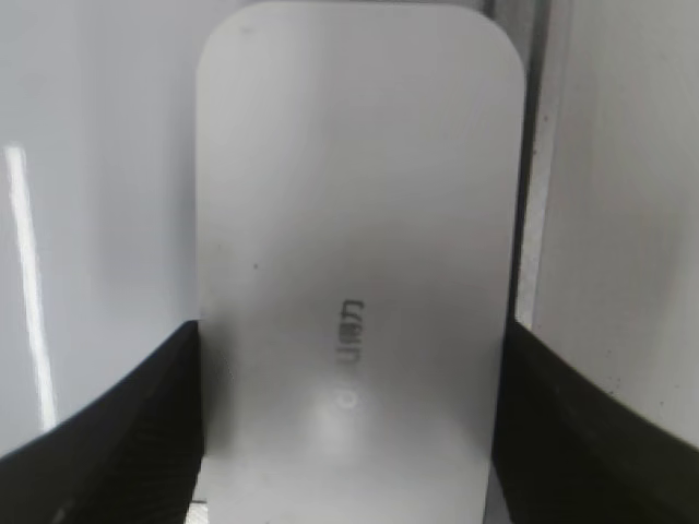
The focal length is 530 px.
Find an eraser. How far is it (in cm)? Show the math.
Pixel: (350, 218)
Edges: (198, 262), (510, 262)
Apparent size = 510 - 198 = 312 px
True size ~ 6.1 cm
Distance from the camera = focal length * true size / apparent size = 530 * 6.1 / 312 = 10.4 cm
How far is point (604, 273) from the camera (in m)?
0.145
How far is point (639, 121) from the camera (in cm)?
13.6
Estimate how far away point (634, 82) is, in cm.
13.4
